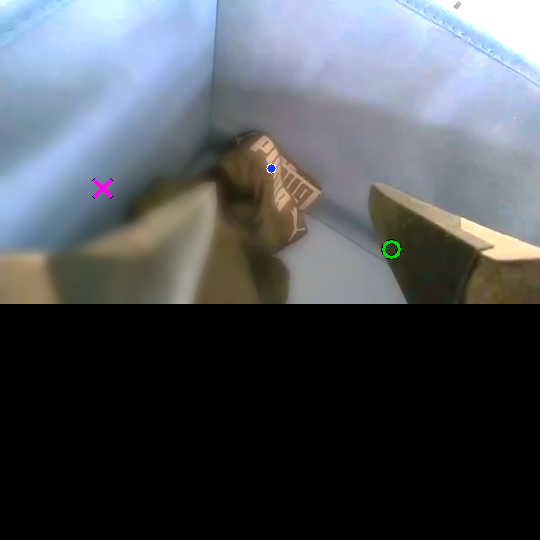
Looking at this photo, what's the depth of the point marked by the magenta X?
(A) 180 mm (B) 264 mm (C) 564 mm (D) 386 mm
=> (A) 180 mm
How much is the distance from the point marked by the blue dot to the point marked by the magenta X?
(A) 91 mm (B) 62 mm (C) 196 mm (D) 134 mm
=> (D) 134 mm
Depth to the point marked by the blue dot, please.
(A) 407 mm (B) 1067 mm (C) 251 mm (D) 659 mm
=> (C) 251 mm
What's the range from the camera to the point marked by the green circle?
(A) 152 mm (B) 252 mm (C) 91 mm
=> (C) 91 mm
